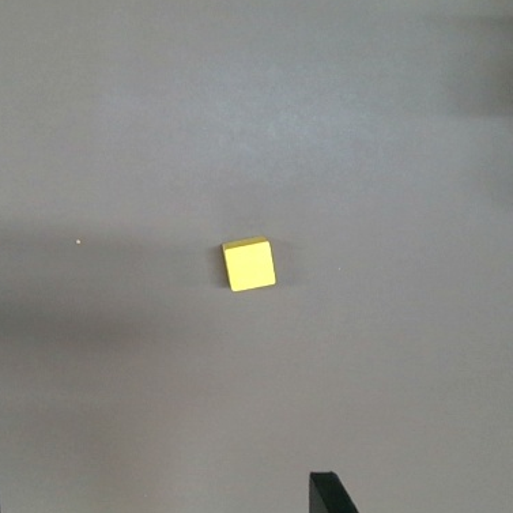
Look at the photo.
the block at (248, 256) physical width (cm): 5.0
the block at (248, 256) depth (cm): 57.5
